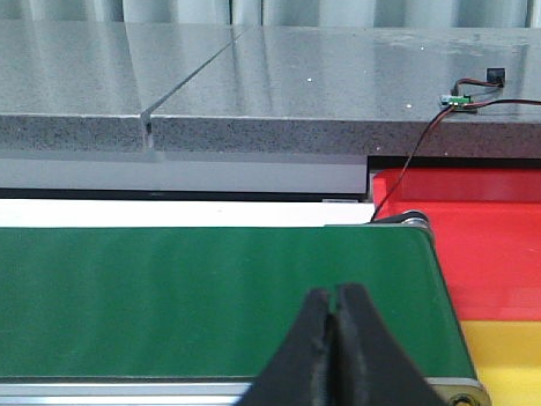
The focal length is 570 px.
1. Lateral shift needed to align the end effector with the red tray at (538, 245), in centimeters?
right: 18.1 cm
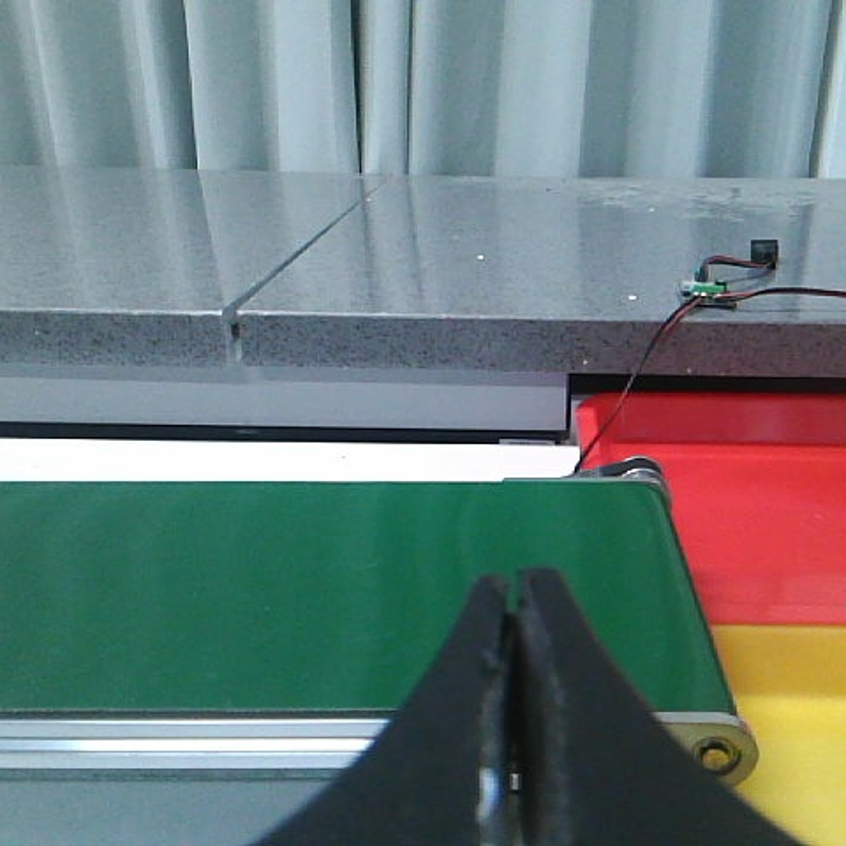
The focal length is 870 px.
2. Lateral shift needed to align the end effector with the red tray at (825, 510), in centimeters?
right: 18.1 cm
